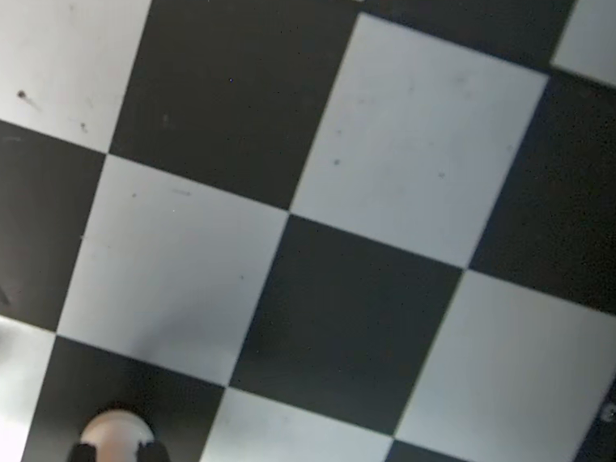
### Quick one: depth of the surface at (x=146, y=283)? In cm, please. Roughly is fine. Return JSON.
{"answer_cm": 10}

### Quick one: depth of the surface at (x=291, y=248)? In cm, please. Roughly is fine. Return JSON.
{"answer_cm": 11}

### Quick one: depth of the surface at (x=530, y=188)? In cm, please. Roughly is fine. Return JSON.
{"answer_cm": 12}

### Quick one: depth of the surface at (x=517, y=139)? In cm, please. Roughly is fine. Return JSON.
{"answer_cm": 12}

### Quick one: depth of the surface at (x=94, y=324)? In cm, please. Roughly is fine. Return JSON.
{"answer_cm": 10}

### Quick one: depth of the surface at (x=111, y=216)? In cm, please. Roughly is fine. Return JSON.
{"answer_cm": 10}

